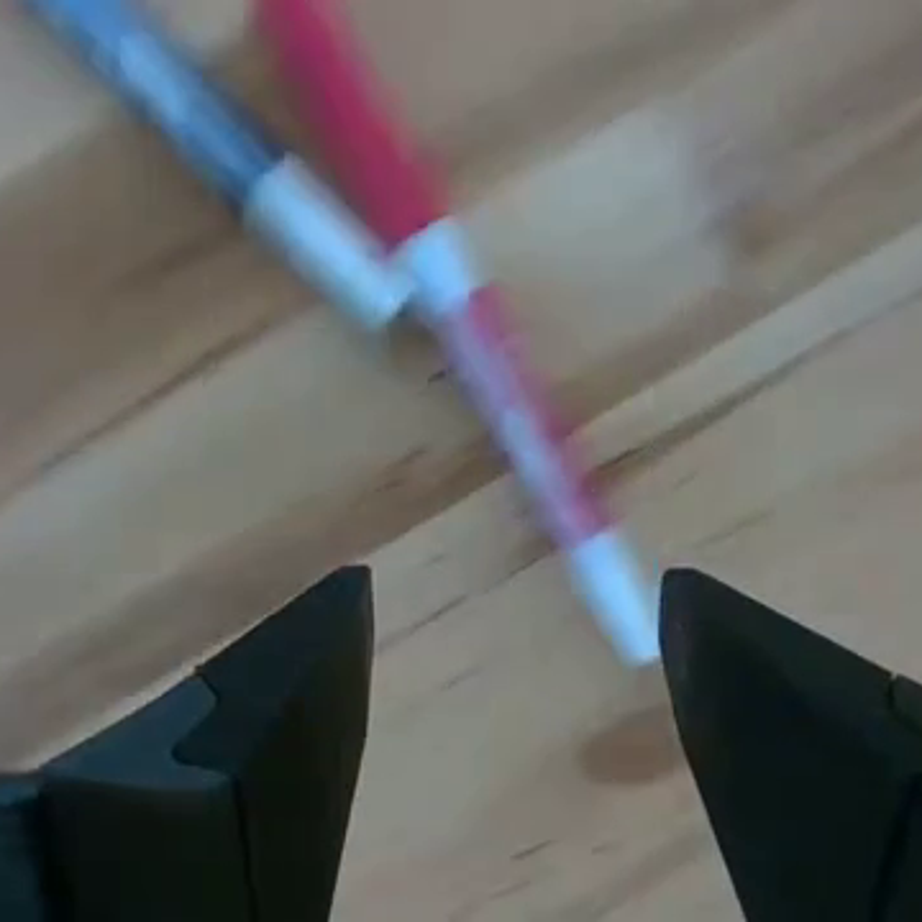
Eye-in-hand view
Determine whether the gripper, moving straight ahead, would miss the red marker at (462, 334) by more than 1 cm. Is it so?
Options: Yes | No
Yes
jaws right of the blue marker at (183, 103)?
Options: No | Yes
Yes
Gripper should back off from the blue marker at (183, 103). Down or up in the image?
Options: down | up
down
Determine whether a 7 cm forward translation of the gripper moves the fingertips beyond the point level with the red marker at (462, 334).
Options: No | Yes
Yes
